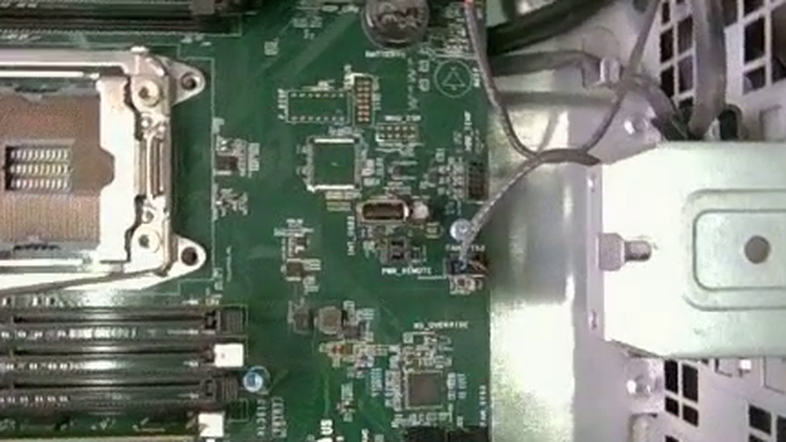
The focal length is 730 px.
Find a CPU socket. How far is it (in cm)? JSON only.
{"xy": [28, 154], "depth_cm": 22.6}
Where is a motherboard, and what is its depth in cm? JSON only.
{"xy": [151, 292], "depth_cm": 22.9}
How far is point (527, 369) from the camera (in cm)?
25.1
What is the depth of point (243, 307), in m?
0.228
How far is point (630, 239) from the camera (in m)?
0.161
